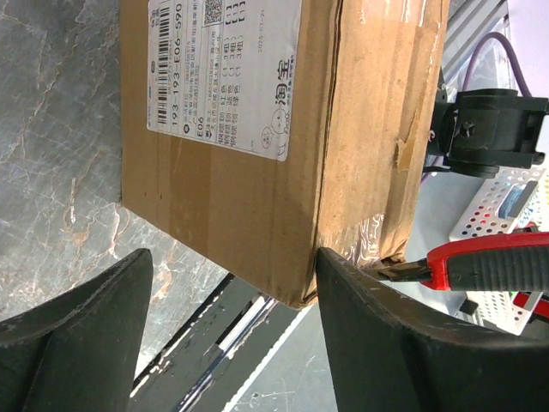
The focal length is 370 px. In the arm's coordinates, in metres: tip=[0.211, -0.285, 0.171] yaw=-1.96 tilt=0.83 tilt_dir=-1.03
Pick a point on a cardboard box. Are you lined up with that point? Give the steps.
Cardboard box: pixel (251, 208)
Spot straight below the gripper: (134, 198)
Offset right in the image: about 0.013 m
Offset up in the image: about 0.016 m, after correcting for the viewing angle (in raw pixels, the point is below the landing spot)
Image right, in the arm's axes = (cos(yaw), sin(yaw)) = (cos(-1.96), sin(-1.96)) = (-0.379, -0.925)
Image up, in the arm's axes = (-sin(yaw), cos(yaw)) = (0.925, -0.379)
Move = offset right * image right + offset up * image up = 0.013 * (-0.379, -0.925) + 0.016 * (0.925, -0.379) = (0.010, -0.018) m
New position = tip + move = (0.211, -0.285) + (0.010, -0.018) = (0.221, -0.303) m
Distance to move = sqrt(0.010^2 + (-0.018)^2) = 0.021 m
Lined up (within 0.02 m)? 0.021 >= 0.02, so no
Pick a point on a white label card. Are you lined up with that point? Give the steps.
White label card: pixel (223, 42)
Spot straight below the gripper: (134, 198)
Offset right in the image: about 0.013 m
Offset up in the image: about 0.083 m
Image right, in the arm's axes = (cos(yaw), sin(yaw)) = (cos(-1.96), sin(-1.96)) = (-0.379, -0.925)
Image up, in the arm's axes = (-sin(yaw), cos(yaw)) = (0.925, -0.379)
Move = offset right * image right + offset up * image up = 0.013 * (-0.379, -0.925) + 0.083 * (0.925, -0.379) = (0.072, -0.043) m
New position = tip + move = (0.211, -0.285) + (0.072, -0.043) = (0.283, -0.328) m
Distance to move = sqrt(0.072^2 + (-0.043)^2) = 0.084 m
Lined up (within 0.02 m)? 0.084 >= 0.02, so no
